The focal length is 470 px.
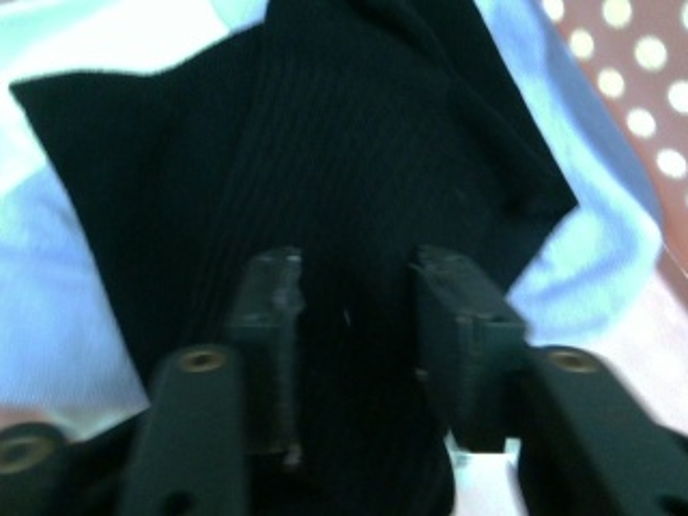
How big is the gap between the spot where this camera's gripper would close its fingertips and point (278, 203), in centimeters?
2.8

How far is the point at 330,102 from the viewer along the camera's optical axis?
124 millimetres

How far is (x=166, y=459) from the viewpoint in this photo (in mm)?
50

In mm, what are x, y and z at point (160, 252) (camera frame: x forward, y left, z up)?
(115, 46, 1)

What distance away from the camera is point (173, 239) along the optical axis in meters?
0.115

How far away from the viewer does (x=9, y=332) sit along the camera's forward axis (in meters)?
0.110

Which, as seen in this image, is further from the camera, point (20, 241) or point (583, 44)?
point (583, 44)

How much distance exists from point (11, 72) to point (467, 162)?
0.465 ft

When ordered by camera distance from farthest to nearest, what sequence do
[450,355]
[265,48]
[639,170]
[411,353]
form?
[639,170] > [265,48] > [411,353] > [450,355]

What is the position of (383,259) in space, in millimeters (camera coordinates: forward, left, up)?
(113, -9, 0)

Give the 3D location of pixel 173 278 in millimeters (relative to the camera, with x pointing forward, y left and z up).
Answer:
(113, 42, -5)

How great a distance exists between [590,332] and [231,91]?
5.16 inches

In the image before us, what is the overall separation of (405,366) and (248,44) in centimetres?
9.9

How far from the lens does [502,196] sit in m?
0.133

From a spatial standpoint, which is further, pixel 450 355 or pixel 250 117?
pixel 250 117

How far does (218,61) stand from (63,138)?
0.047 metres

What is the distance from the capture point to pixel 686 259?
155 mm

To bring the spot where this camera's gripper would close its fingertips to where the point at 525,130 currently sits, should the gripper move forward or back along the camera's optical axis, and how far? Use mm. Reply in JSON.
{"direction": "forward", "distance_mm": 28}

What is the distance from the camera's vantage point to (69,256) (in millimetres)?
116

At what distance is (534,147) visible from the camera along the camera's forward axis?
0.454 ft

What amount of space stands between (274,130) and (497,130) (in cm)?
6.1

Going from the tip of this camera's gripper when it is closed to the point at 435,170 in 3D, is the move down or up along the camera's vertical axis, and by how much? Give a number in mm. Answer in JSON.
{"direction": "up", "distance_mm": 29}

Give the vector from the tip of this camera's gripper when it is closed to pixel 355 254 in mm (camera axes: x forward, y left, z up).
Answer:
(2, -1, 7)

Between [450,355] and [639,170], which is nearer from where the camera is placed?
[450,355]

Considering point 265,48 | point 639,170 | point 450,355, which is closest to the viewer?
point 450,355

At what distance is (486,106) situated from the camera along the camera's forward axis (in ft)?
0.433
